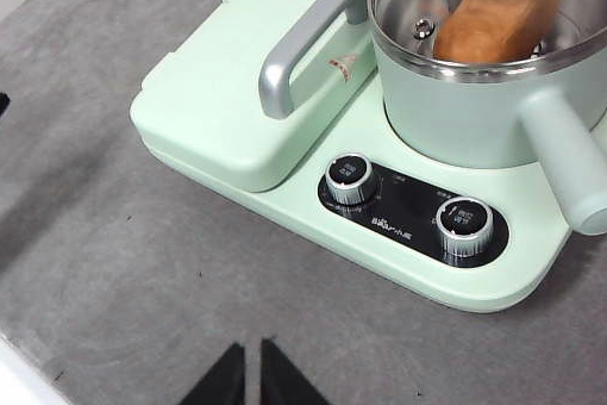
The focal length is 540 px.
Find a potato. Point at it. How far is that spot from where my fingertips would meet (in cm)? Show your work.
Where the fingertips would meet: pixel (254, 360), depth ≈ 12.3 cm
Potato: pixel (487, 19), depth ≈ 32.8 cm
Forward = object depth − fingertip depth = 32.8 − 12.3 = 20.5 cm
Right of the fingertips ≈ 14.3 cm
Down from the fingertips ≈ -15.9 cm
Straight-line distance = √(forward² + right² + down²) = √(20.5² + 14.3² + (-15.9)²) = 29.6 cm
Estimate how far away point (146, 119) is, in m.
0.47
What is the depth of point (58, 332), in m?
0.48
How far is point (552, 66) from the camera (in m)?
0.29
